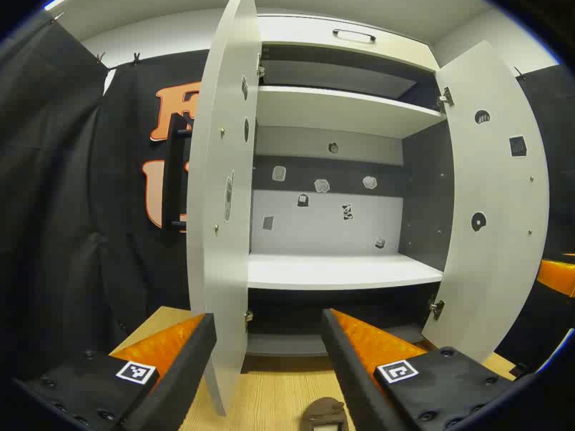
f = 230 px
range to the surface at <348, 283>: 45.8 centimeters
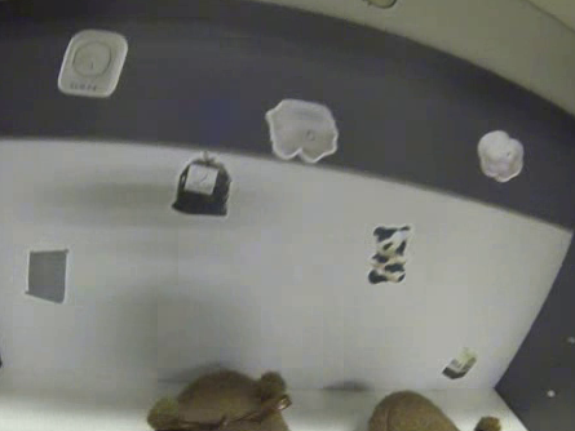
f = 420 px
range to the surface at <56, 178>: 24.6 centimeters
